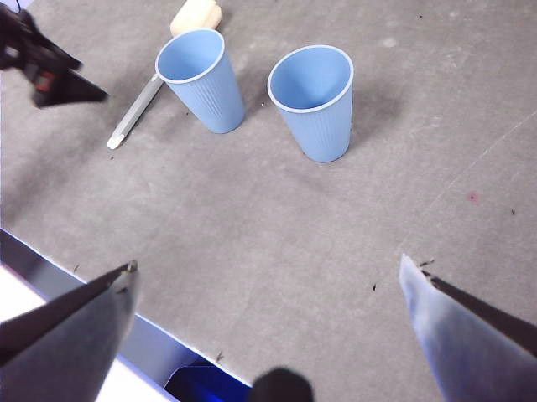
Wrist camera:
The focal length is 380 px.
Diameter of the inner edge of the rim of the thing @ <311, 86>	0.074 m
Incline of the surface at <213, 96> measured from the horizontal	82°
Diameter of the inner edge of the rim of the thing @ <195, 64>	0.070 m
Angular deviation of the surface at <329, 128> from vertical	4°
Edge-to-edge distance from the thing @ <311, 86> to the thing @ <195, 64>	0.065 m
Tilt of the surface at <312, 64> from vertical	6°
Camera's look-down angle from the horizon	59°
